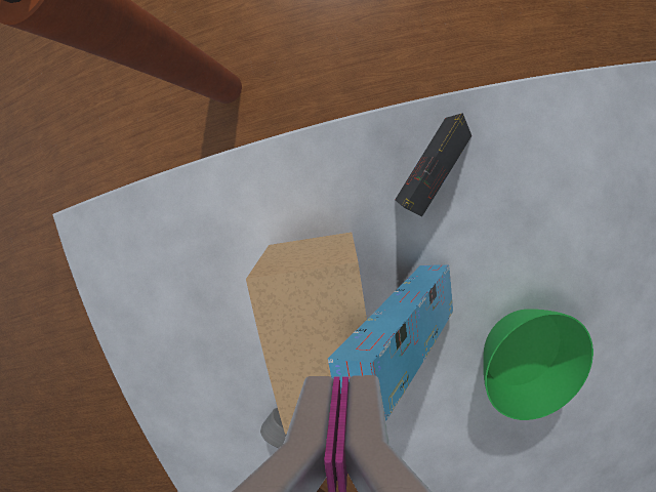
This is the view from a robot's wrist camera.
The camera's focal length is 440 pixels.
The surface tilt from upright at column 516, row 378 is 90°.
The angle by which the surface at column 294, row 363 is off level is 0°.
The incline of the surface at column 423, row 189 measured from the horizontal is 62°.
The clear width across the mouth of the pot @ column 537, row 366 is 106 mm.
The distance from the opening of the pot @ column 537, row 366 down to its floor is 44 mm.
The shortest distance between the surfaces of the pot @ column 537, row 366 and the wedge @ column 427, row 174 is 120 mm.
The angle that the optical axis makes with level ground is 78°.
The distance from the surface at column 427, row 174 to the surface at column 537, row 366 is 232 mm.
